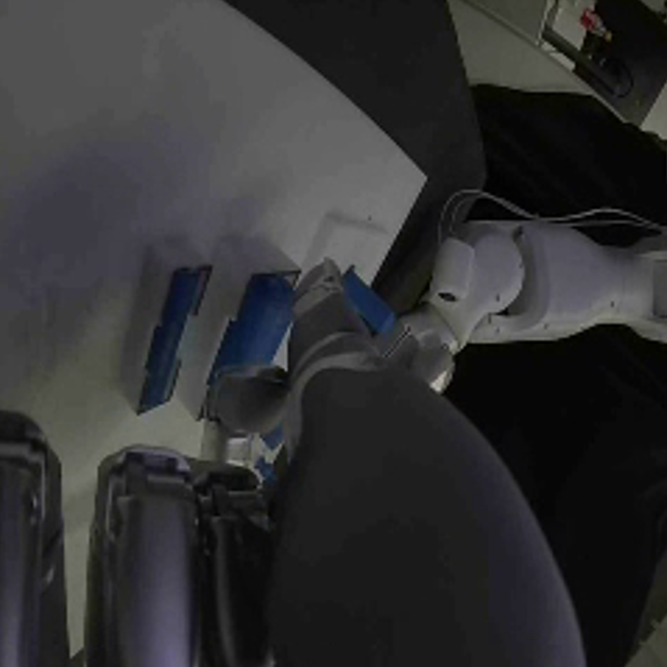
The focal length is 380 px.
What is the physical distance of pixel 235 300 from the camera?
0.510 feet

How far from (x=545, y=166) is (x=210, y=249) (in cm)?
132.7

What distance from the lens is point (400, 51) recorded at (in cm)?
19.8

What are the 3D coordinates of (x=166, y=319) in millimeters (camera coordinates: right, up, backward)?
(-59, 5, -126)

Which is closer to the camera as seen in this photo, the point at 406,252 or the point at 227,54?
the point at 227,54

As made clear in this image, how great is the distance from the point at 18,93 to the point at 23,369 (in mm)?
67

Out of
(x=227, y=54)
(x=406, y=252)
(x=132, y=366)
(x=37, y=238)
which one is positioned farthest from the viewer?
(x=406, y=252)

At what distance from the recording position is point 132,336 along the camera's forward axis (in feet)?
0.42

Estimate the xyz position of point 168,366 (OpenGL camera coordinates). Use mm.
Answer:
(-67, -10, -143)

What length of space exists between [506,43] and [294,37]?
4.996 ft

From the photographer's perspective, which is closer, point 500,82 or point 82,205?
point 82,205

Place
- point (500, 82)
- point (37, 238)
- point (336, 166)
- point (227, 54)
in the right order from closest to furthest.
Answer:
1. point (37, 238)
2. point (227, 54)
3. point (336, 166)
4. point (500, 82)

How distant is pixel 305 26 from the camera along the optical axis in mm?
129

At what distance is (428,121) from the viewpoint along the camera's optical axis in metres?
0.29

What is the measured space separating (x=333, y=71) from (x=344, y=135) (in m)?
0.04

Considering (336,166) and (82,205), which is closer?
(82,205)

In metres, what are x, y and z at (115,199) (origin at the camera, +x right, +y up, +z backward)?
(-0.062, 0.034, -0.097)

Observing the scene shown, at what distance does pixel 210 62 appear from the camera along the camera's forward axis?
0.341 feet

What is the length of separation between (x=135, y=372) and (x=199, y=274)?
0.05 m

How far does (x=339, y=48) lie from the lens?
0.15 m

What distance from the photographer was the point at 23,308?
0.08 meters

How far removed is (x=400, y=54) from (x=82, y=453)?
0.23 m

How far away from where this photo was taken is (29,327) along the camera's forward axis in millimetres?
87
